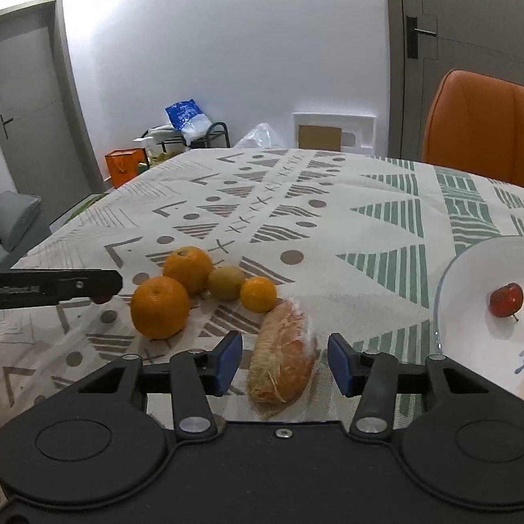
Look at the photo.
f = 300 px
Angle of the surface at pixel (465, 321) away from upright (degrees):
47
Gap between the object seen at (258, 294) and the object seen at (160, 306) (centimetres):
3.5
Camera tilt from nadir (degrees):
51
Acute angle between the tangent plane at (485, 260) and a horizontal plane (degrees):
40
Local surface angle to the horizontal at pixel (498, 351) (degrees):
4
